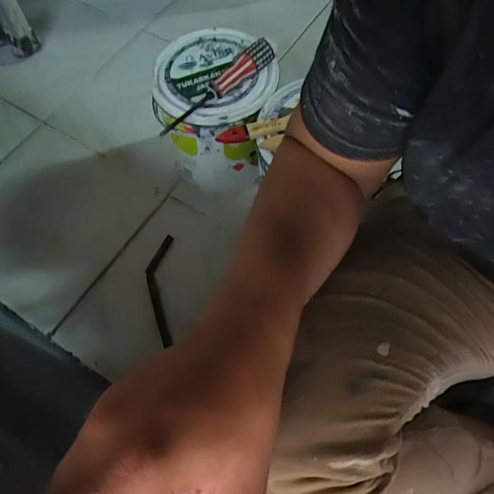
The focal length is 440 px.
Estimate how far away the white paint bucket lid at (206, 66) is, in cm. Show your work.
Edge pixels: (153, 77), (278, 77)
Real span ~ 17.2 cm
Span in the image = 278 - 153 = 125 px
Distance = focal length * real span / span in the image = 440 * 17.2 / 125 = 60.5 cm
